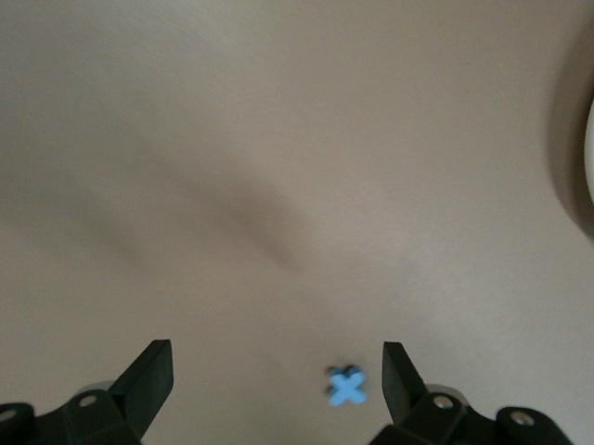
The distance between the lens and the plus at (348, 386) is 24.5 centimetres.
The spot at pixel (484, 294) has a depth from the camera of 24.6 centimetres.
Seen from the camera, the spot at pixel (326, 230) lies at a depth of 23.0 centimetres.
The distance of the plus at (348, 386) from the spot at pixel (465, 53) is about 22.6 centimetres.
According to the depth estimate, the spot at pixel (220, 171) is 21.9 centimetres from the camera.
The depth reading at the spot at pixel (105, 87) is 20.6 centimetres.
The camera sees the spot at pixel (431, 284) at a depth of 24.2 centimetres.
